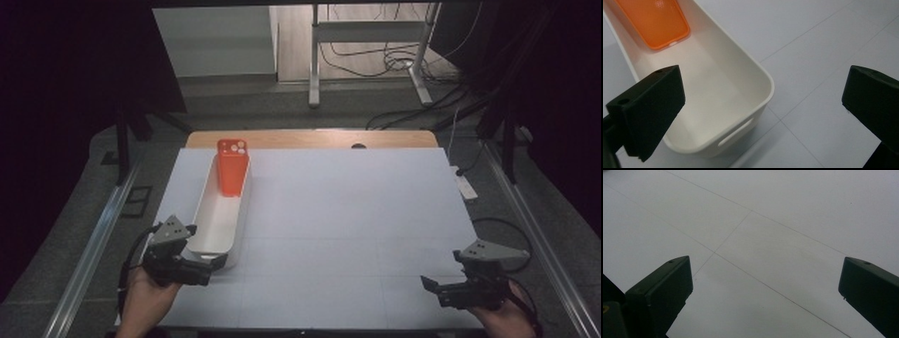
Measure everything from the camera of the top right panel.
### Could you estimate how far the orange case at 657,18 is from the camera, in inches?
~10 inches

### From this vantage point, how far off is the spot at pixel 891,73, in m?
~0.27 metres

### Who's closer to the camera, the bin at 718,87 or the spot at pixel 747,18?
the bin at 718,87

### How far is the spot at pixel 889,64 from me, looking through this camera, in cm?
~28 centimetres

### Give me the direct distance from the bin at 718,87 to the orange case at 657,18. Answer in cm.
~15 centimetres

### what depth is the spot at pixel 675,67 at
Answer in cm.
~8 centimetres

